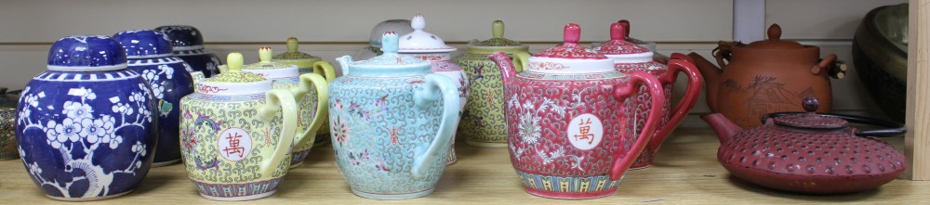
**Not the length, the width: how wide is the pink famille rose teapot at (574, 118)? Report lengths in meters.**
0.145 meters

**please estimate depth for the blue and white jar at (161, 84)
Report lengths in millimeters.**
1356 millimeters

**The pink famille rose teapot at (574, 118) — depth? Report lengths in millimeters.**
1189 millimeters

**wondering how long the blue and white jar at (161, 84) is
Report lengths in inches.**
5.3 inches

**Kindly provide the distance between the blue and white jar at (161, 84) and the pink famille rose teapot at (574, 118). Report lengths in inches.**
17.0 inches

